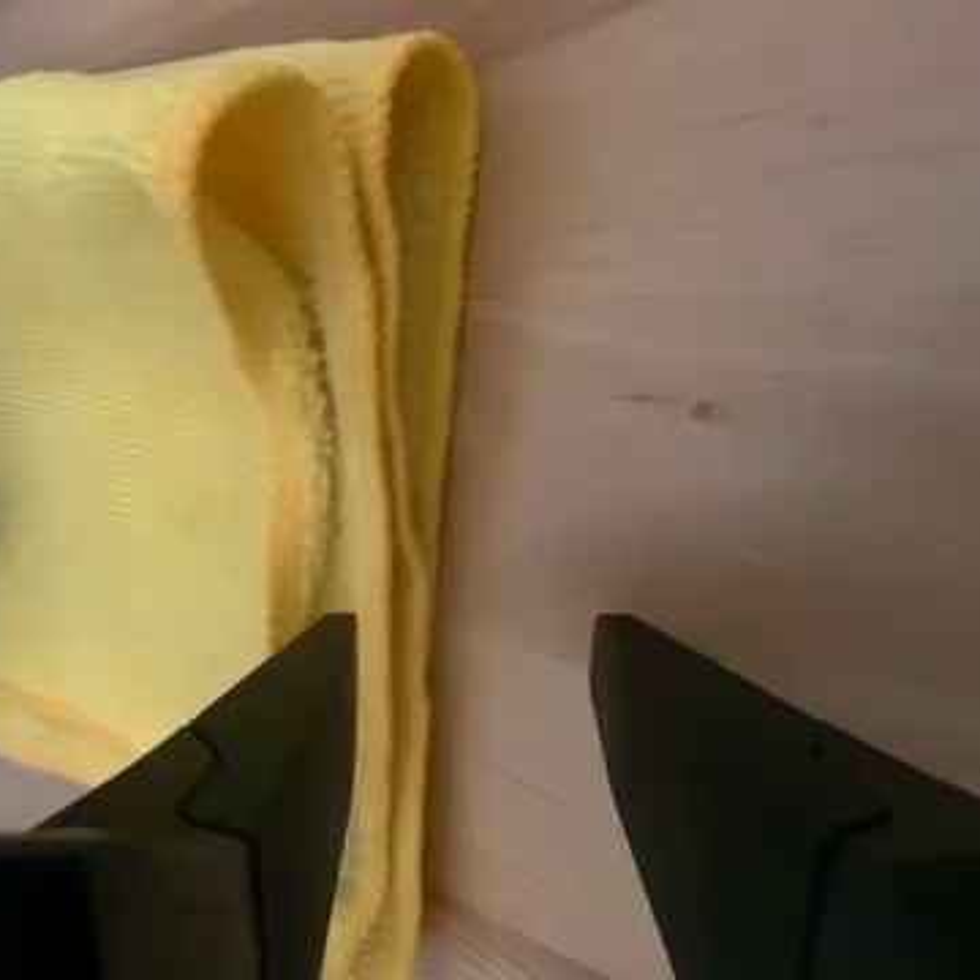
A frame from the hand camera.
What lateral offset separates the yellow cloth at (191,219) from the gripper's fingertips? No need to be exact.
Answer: left: 38 mm
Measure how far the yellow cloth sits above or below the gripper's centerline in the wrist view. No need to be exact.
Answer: up: 49 mm
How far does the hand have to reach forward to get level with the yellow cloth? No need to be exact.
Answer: 23 mm
